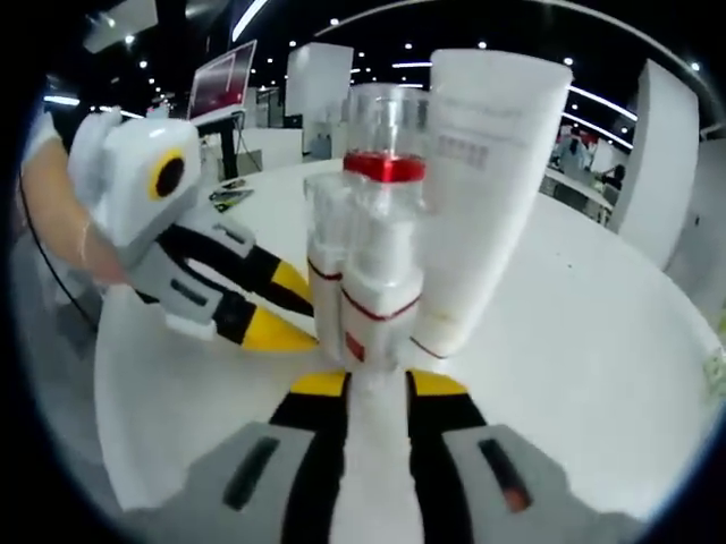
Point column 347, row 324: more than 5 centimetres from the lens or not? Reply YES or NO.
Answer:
YES
